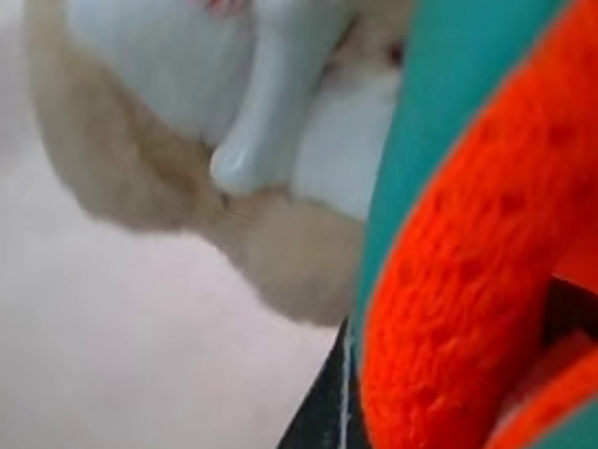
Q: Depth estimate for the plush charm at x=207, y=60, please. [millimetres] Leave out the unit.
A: 101
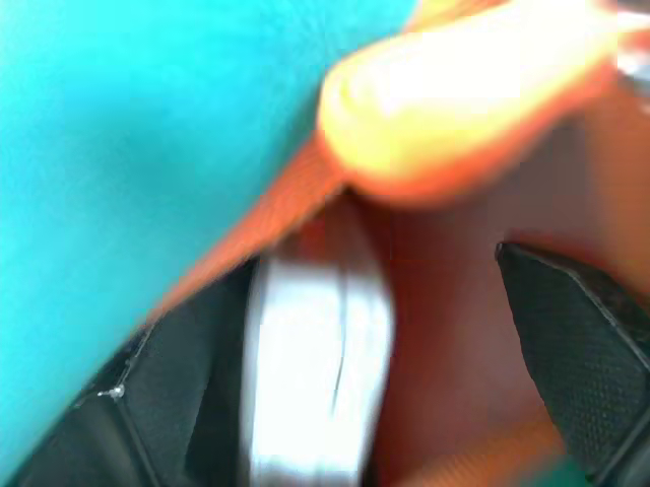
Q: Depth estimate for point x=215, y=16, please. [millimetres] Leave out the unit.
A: 56
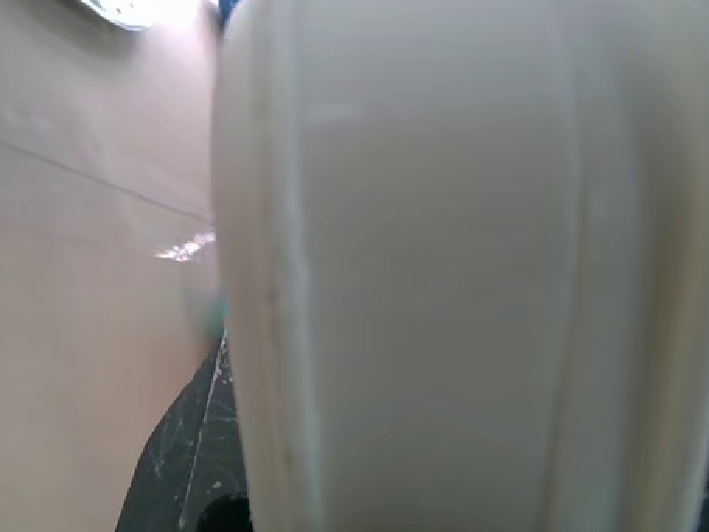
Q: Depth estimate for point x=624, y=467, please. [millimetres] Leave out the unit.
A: 57
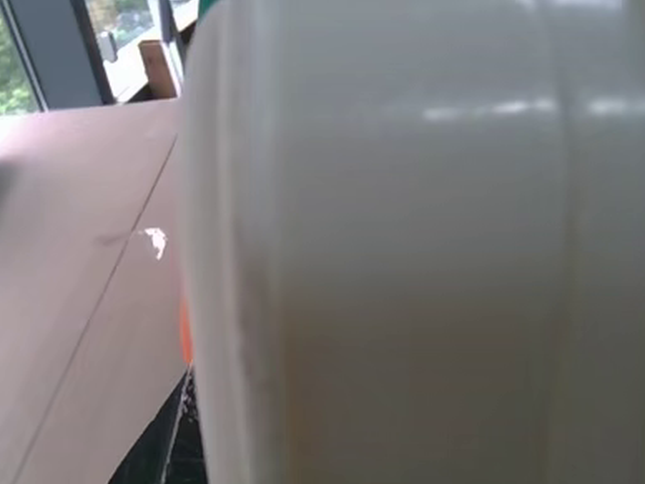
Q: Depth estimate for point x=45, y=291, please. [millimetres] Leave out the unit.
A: 436
